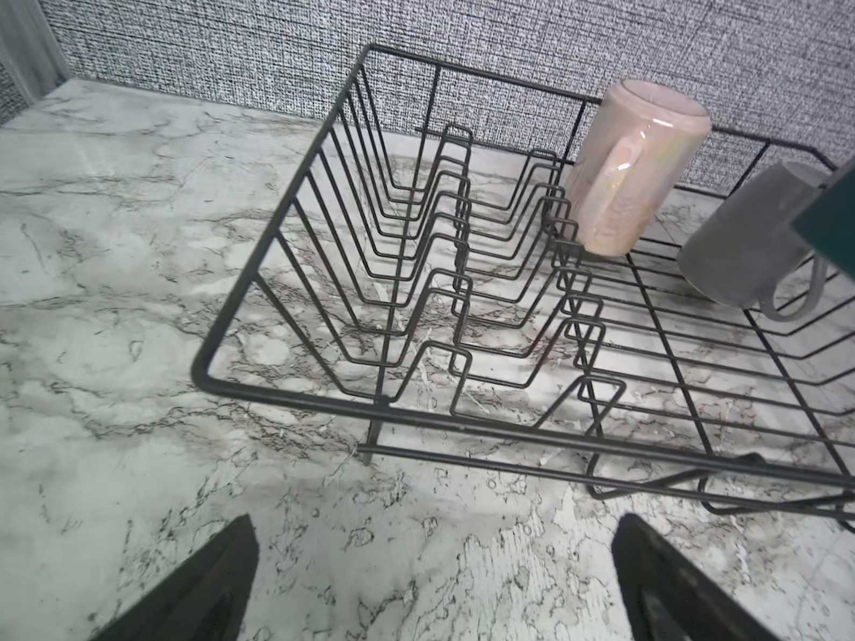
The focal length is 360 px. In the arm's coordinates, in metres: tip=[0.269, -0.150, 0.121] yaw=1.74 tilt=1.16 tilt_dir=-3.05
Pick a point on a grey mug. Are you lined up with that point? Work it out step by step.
Grey mug: at (745, 249)
Spot straight below the gripper: (385, 593)
Error right in the image ≈ 0.282 m
Error up in the image ≈ 0.224 m
Image right, in the arm's axes = (cos(yaw), sin(yaw)) = (cos(1.74), sin(1.74)) = (-0.168, 0.986)
Image up, in the arm's axes = (-sin(yaw), cos(yaw)) = (-0.986, -0.168)
Move = error right × image right + error up × image up = 0.282 × (-0.168, 0.986) + 0.224 × (-0.986, -0.168) = (-0.268, 0.240) m
Target = tip + move = (0.269, -0.150) + (-0.268, 0.240) = (0.001, 0.090) m
Length of the move = √((-0.268)² + 0.240²) = 0.360 m
Lined up (within 0.02 m)? 0.360 ≥ 0.02, so no
